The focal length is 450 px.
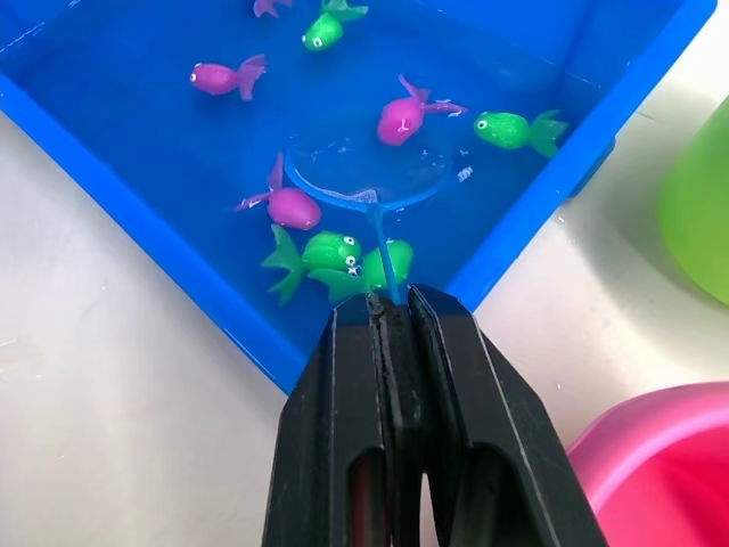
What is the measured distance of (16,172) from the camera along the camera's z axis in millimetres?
253

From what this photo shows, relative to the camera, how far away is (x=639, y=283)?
198mm

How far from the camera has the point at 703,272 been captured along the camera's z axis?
0.606ft

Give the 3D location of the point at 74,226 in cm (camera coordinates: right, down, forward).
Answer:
(-15.6, -2.3, 23.8)

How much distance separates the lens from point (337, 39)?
0.23 m

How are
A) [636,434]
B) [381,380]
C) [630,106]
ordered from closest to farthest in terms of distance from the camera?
[381,380], [636,434], [630,106]

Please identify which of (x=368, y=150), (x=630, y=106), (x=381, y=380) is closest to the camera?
(x=381, y=380)

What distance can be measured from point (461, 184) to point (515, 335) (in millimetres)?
70

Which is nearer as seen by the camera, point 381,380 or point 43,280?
point 381,380

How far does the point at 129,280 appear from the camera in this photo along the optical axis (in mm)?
222

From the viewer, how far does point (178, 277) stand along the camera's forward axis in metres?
0.12

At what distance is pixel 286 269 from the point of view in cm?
18.8

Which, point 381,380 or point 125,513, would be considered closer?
point 381,380

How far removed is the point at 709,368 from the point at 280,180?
200 mm

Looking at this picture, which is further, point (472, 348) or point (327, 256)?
point (327, 256)

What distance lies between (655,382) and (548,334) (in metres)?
0.05

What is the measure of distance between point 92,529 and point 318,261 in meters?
0.14

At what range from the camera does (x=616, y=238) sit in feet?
0.67

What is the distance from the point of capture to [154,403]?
0.20 m

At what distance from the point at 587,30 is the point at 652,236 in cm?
9.9

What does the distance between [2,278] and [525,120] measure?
275 millimetres

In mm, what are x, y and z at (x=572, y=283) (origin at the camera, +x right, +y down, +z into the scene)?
(93, 6, 199)

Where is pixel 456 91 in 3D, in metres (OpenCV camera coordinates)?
(0.045, -0.087, 0.216)
